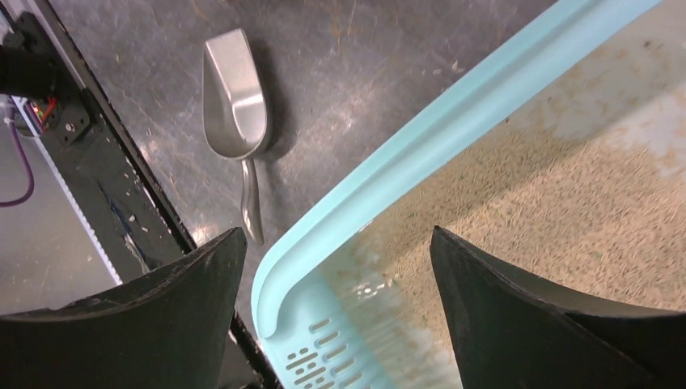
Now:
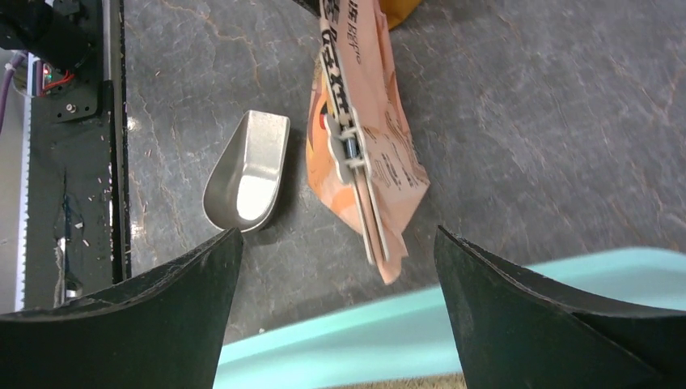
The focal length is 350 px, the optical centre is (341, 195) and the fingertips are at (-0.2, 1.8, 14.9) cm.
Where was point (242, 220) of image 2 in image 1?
[250, 144]
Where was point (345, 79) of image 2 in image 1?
out of view
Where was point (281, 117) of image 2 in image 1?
[234, 32]
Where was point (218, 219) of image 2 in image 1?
[231, 152]
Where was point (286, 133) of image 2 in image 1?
[247, 45]
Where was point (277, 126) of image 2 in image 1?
[236, 43]
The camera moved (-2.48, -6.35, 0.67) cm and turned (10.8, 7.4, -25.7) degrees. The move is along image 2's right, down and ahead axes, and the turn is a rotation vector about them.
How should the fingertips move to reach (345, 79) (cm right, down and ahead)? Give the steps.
Match in image 1: out of view, so can't triangulate
Depth by eye ≈ 23.0 cm
Right of the camera = (x - centre x) · depth / focal length = (345 - 341) · 23.0 / 350 = 0.3 cm
Down from the camera = (y - centre y) · depth / focal length = (79 - 195) · 23.0 / 350 = -7.6 cm
From the fingertips = (right, down, depth) - fingertips = (0.3, -7.6, 23.0) - (-0.2, 1.8, 14.9) = (0.5, -9.4, 8.1) cm
Is that point where the fingertips would close? no
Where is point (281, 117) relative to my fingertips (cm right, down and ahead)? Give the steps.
Match in image 1: (234, 32)
Lens distortion: small
Corrected for the turn = (234, 32) rotated by (-10.8, -7.4, 25.7) degrees = (260, 63)
Parallax in y = 63 - 117 = -54 px
Pixels from centre = 63 - 195 = -132 px
Depth = (focal length · move down - pixels from centre · move ahead) / parallax = (350 · (-6.35) - (-132) · 0.67) / (-54) = (-2222.5 - (-88.44)) / (-54) = -2134.06 / (-54) = 39.5 cm
Right of the camera = (x - centre x) · depth / focal length = (281 - 341) · 39.5 / 350 = -6.8 cm
Down from the camera = (y - centre y) · depth / focal length = (117 - 195) · 39.5 / 350 = -8.8 cm
From the fingertips = (right, down, depth) - fingertips = (-6.8, -8.8, 39.5) - (-0.2, 1.8, 14.9) = (-6.6, -10.6, 24.6) cm
Is that point where the fingertips would close? no
